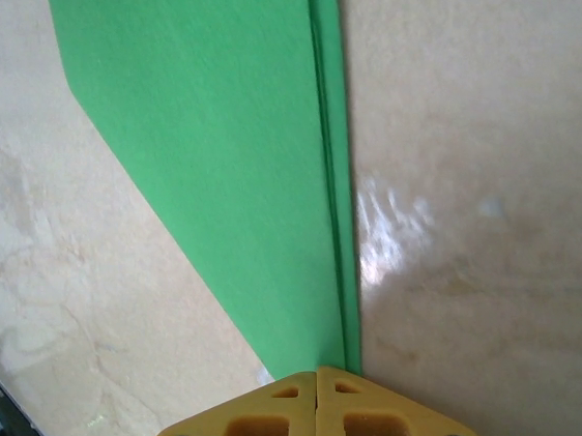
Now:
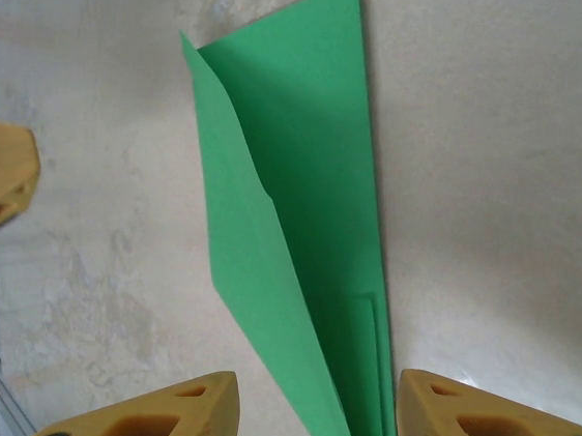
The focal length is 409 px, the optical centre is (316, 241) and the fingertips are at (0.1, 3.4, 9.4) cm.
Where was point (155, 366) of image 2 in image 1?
[38, 237]
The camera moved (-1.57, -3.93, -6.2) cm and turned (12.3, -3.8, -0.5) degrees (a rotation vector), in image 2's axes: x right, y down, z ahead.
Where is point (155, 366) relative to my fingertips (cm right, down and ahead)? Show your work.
Match in image 1: (38, 237)
Lens distortion: small
With the camera's turn undone = (38, 237) rotated by (-12.3, 3.8, 0.5) degrees = (71, 322)
Shift in x = 71 - 155 = -84 px
Pixels from centre = 71 - 316 = -245 px
Depth = (focal length * move right - pixels from centre * move ahead) / shift = (409 * (-1.57) - (-245) * (-6.2)) / (-84) = (-642.13 - 1519) / (-84) = -2161.13 / (-84) = 25.7 cm
Right of the camera = (x - centre x) * depth / focal length = (155 - 316) * 25.7 / 409 = -10.1 cm
Down from the camera = (y - centre y) * depth / focal length = (366 - 241) * 25.7 / 409 = 7.9 cm
Offset = (right, down, depth) - fingertips = (-10.1, 7.9, 25.7) - (0.1, 3.4, 9.4) = (-10.2, 4.5, 16.3) cm
Would the fingertips close on that exact spot? no
